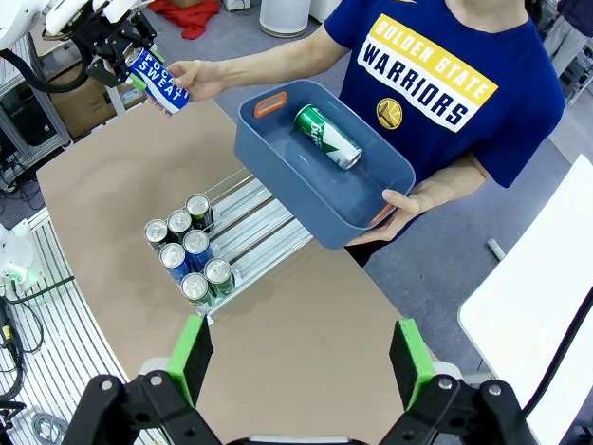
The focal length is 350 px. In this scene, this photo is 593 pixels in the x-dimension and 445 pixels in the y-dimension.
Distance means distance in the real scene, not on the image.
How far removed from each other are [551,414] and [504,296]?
323mm

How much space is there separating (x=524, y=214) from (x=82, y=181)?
2298mm

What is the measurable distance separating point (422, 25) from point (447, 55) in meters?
0.069

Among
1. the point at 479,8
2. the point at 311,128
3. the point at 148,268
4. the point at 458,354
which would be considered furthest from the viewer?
the point at 458,354

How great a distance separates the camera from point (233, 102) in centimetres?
220.9

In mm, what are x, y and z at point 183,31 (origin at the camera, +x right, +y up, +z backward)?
(-978, 1686, -2618)

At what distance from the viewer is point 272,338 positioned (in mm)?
730

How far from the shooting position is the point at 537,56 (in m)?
0.432

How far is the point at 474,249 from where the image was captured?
1.776m

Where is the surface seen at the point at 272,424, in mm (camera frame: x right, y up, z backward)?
(-48, -427, -646)

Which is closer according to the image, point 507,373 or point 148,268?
point 507,373

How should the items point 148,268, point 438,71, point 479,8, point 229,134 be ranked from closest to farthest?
point 479,8 < point 438,71 < point 148,268 < point 229,134

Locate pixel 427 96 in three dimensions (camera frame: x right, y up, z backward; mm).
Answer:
(236, 228, -566)

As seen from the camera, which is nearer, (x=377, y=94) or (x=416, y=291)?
(x=377, y=94)

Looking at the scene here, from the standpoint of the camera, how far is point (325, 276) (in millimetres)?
788

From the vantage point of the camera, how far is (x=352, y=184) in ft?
2.167

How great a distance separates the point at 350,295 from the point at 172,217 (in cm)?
43.4

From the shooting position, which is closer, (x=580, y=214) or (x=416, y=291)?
(x=580, y=214)

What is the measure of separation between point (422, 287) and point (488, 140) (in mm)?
1255

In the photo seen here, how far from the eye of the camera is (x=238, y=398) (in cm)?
67.2

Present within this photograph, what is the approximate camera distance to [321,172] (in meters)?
0.667

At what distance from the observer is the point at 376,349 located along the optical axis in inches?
27.96

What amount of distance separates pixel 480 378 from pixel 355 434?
1.036 feet
